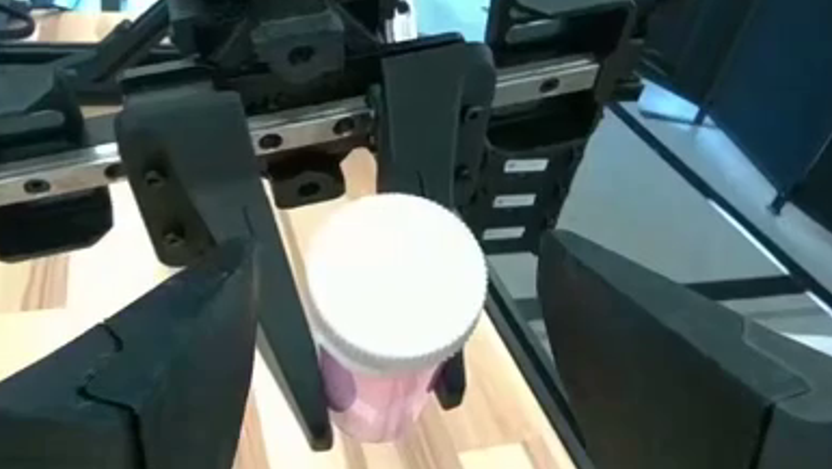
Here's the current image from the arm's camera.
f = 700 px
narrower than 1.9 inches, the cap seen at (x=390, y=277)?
Yes.
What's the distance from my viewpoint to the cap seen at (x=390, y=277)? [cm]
10.2 centimeters.
